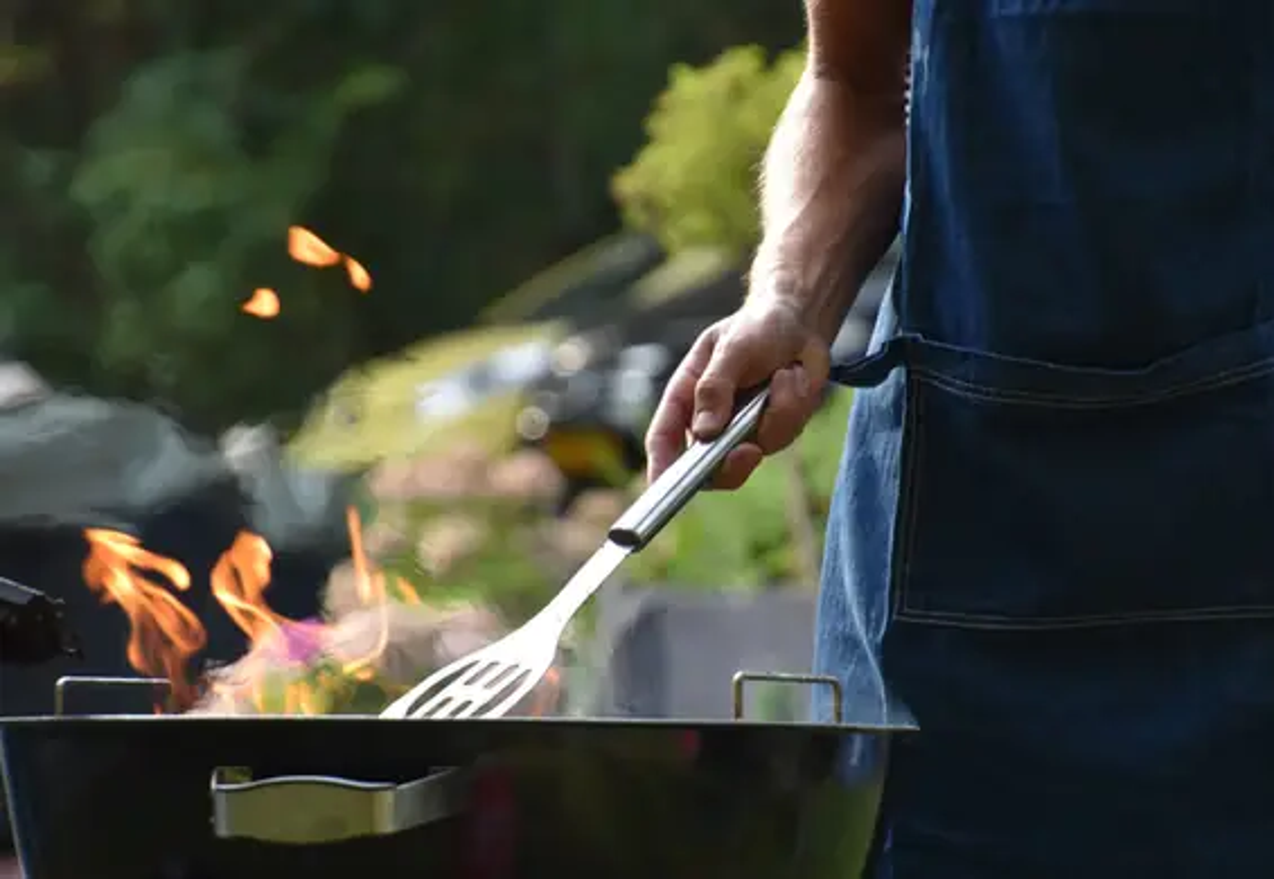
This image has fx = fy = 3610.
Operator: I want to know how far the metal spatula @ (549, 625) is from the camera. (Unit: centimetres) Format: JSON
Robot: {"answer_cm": 229.9}
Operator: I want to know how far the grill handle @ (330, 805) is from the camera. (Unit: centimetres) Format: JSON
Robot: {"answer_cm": 204.7}
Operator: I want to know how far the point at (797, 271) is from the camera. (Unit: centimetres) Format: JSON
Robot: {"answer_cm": 251.4}
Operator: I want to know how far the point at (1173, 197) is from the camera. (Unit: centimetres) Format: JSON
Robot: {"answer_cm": 240.1}
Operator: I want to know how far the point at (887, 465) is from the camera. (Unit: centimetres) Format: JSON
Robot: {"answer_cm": 247.2}
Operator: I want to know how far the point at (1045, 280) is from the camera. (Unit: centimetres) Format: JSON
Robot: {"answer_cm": 241.5}
